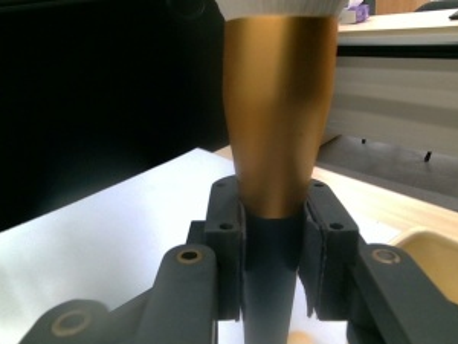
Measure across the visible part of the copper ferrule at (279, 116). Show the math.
True size ≈ 2.3 cm
Edge pixels: (226, 115), (325, 118)
Size in the image = √((325 - 226)² + (118 - 115)²) = 99 px
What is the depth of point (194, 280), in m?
0.062
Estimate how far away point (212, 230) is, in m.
0.076
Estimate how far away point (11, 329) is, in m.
0.327
